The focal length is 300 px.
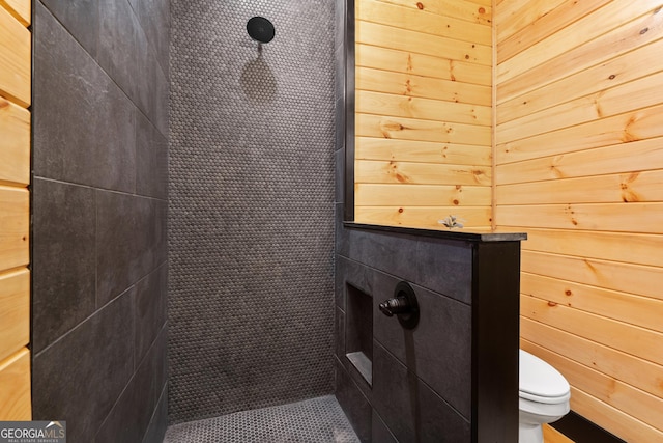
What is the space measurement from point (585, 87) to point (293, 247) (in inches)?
68.6

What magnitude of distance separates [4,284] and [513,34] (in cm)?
256

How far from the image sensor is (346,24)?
5.69 feet

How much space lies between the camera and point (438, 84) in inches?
75.7

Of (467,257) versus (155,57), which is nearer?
(467,257)

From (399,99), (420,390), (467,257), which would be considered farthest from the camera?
(399,99)

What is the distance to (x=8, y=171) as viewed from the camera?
50 centimetres

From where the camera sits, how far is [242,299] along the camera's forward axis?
1757 millimetres

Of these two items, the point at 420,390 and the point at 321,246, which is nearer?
the point at 420,390

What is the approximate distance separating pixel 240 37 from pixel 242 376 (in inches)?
76.3

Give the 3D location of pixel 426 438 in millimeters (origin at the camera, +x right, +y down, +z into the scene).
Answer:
(314, 717, 1006)

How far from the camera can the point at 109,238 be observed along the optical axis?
2.93ft

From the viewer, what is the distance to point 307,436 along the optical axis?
157 cm

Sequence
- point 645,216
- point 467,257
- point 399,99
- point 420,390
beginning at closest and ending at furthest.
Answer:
1. point 467,257
2. point 420,390
3. point 645,216
4. point 399,99

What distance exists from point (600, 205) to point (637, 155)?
254mm

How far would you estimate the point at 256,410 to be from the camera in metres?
1.77

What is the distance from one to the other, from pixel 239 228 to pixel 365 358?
1.02 meters

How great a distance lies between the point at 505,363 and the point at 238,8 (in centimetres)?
209

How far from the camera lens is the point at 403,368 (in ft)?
3.76

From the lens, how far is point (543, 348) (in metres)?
1.69

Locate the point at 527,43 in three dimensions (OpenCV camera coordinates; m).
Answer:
(1.19, -1.08, 1.83)

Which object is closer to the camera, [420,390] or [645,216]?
[420,390]

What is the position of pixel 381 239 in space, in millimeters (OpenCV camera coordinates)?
(221, 77, 1333)
